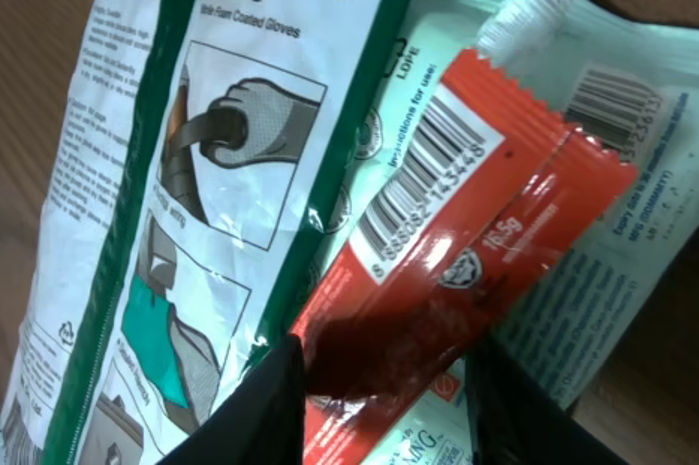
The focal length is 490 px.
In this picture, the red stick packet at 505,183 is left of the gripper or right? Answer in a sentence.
Relative to the gripper, the red stick packet at 505,183 is on the right.

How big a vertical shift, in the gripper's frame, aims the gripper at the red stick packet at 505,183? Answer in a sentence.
To bring the jaws onto the red stick packet at 505,183 vertically in the wrist view, the gripper should travel 4.3 cm up.

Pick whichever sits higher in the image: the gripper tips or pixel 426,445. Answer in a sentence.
In the image, the gripper tips appear higher than pixel 426,445.

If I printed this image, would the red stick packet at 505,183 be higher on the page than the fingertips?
Yes.

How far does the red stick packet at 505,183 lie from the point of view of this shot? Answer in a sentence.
The estimated depth of the red stick packet at 505,183 from the camera is 7.2 cm.

